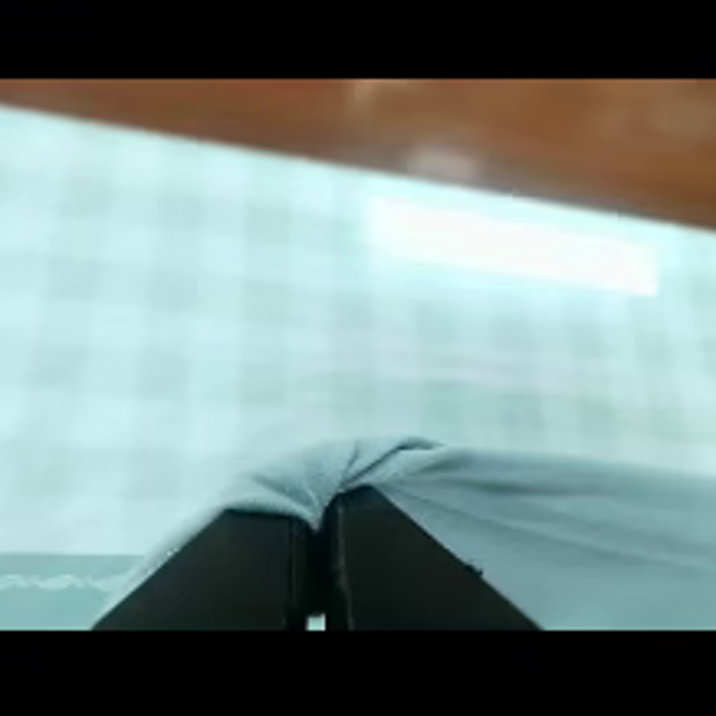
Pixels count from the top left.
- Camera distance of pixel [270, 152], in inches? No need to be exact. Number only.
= 28
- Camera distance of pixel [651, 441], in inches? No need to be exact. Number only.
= 28
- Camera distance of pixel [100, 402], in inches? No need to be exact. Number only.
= 22
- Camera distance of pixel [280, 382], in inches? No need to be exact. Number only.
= 25
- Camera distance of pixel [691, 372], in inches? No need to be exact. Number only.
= 30
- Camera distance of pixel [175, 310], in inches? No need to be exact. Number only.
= 24
